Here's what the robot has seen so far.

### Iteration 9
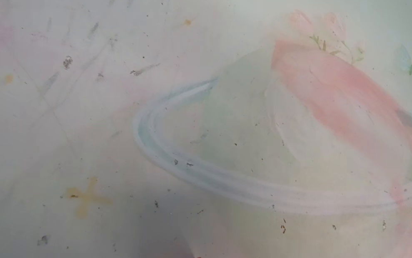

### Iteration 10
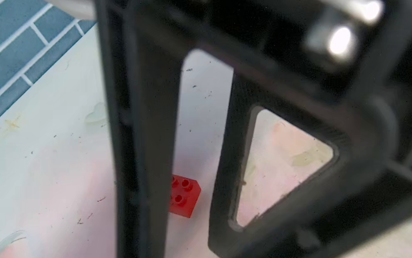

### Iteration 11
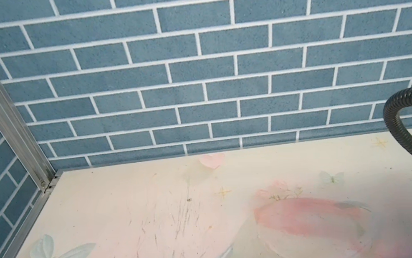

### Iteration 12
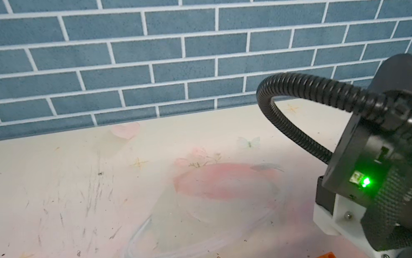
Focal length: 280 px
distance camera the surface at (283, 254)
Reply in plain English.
The camera is separated from the surface at (283, 254) by 13 inches.
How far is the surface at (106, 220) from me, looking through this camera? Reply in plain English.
The camera sees the surface at (106, 220) at a depth of 15 inches.
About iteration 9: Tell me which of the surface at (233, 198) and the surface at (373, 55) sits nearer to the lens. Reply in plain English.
The surface at (233, 198) and the surface at (373, 55) differ in depth, and the closer of them is the surface at (233, 198).
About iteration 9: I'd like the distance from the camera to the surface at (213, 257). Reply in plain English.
The distance between the lens and the surface at (213, 257) is 7 inches.
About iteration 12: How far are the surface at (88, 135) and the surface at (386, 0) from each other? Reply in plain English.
The surface at (386, 0) lies at a distance from the surface at (88, 135) of about 24 inches.
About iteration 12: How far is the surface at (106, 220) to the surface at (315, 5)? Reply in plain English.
In the real scene, the surface at (106, 220) and the surface at (315, 5) are separated by 19 inches, point to point.
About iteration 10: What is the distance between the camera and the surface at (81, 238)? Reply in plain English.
The distance between the lens and the surface at (81, 238) is 11 inches.
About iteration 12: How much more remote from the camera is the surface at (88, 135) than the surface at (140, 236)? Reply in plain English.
Depth-wise, the surface at (88, 135) exceeds the surface at (140, 236) by 6 inches.
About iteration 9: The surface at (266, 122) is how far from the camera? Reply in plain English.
The camera's distance to the surface at (266, 122) comes out to 8 inches.
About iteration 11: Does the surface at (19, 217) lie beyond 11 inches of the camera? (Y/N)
Y.
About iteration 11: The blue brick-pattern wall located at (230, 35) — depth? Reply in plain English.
From the lens, the blue brick-pattern wall located at (230, 35) is about 19 inches away.
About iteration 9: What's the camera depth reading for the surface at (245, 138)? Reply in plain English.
The estimated depth of the surface at (245, 138) from the camera is 8 inches.
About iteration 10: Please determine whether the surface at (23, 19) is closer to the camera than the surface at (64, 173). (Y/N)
N.
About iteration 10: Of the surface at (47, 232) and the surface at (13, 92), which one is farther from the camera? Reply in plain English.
Comparing the surface at (47, 232) and the surface at (13, 92), the more distant object is the surface at (13, 92).
